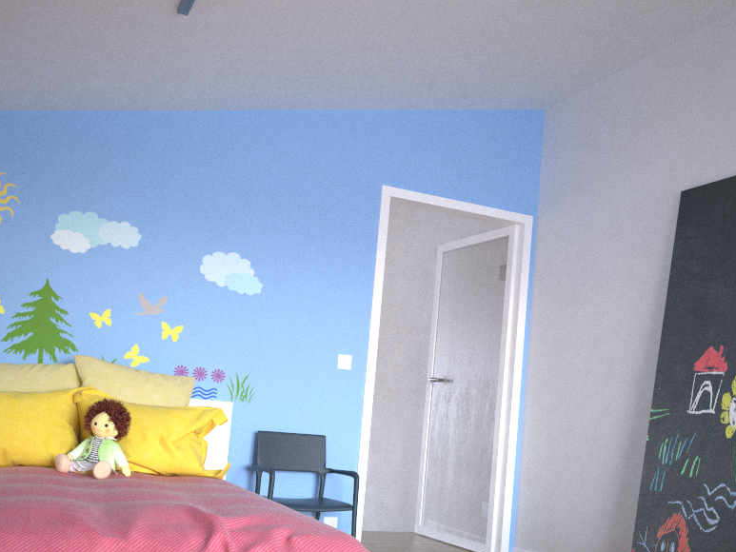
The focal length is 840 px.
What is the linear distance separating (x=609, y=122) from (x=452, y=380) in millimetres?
1972

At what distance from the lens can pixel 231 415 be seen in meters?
4.43

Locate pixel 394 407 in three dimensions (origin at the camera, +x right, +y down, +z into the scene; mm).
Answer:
(219, 1082, 6857)

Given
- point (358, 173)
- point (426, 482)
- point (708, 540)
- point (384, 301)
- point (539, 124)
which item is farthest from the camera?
point (384, 301)

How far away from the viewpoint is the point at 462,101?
502 cm

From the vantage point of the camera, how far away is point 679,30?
13.9ft

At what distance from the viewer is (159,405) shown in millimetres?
3755

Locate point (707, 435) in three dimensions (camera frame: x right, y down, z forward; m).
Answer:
(1.46, 0.68, 3.54)

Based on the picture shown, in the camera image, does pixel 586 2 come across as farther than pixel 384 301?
No

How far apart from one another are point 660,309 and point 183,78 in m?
2.55

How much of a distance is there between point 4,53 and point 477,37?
6.63ft

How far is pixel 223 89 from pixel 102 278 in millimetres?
1112

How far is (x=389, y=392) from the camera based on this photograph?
699cm

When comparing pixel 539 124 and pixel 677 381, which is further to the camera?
pixel 539 124

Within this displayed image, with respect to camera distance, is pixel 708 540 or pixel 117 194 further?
pixel 117 194

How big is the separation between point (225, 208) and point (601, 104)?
221 centimetres

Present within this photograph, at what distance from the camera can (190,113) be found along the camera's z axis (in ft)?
14.9

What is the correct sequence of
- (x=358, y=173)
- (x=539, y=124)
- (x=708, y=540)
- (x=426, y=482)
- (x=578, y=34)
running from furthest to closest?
(x=426, y=482), (x=539, y=124), (x=358, y=173), (x=578, y=34), (x=708, y=540)

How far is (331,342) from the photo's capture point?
4696 millimetres

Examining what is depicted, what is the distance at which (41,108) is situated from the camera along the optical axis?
13.9ft

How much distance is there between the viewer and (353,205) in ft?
15.9

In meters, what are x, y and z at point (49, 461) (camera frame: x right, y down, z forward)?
(-1.30, 0.75, 3.40)

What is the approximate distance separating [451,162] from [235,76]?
154 cm
